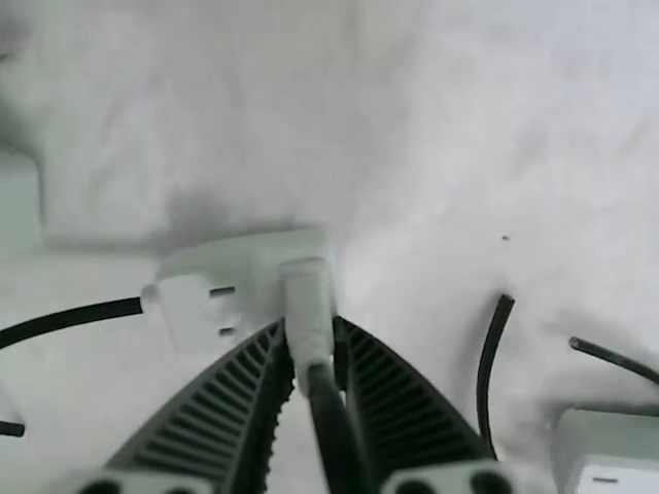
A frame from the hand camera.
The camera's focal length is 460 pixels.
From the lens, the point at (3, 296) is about 0.158 m away.
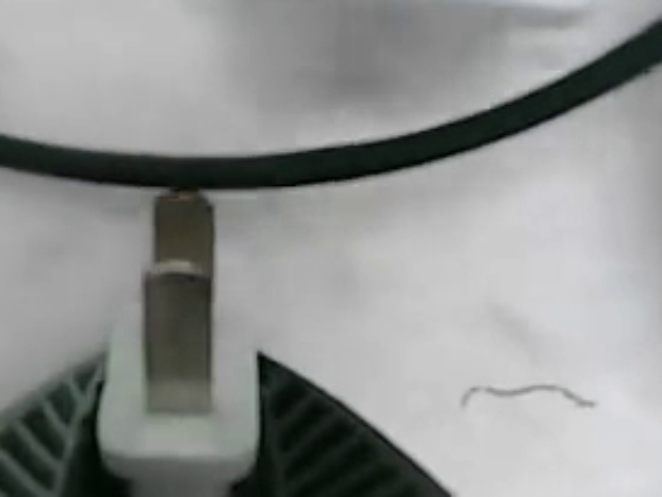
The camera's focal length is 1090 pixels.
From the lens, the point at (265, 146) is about 0.112 m away.
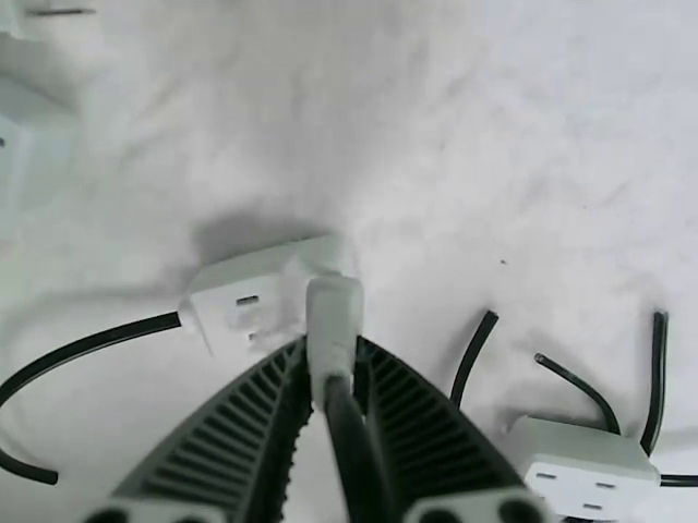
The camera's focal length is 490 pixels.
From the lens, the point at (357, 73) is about 0.138 m away.
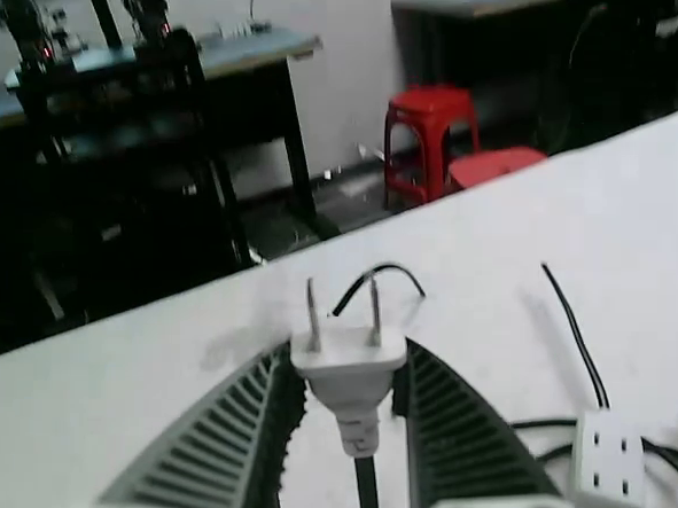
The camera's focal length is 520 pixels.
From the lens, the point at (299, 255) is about 0.477 m away.
